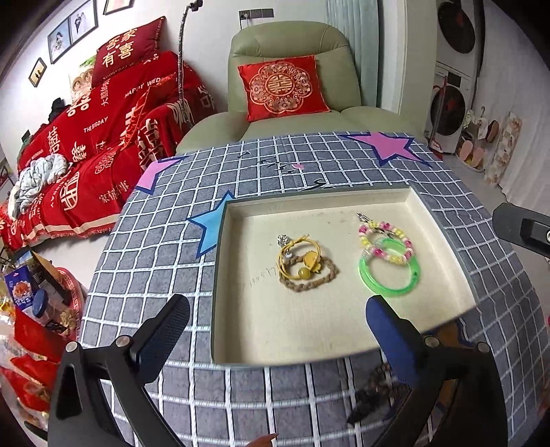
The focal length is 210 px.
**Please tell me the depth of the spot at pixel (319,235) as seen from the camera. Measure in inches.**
approximately 10.7 in

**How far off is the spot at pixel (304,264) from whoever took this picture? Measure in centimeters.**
approximately 24.5 cm

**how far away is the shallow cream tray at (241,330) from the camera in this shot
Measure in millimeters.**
approximately 200 mm

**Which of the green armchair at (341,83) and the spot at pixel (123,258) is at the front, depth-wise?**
the spot at pixel (123,258)

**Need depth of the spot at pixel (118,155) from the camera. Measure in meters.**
approximately 0.826 m

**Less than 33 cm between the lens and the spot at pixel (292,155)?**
nope

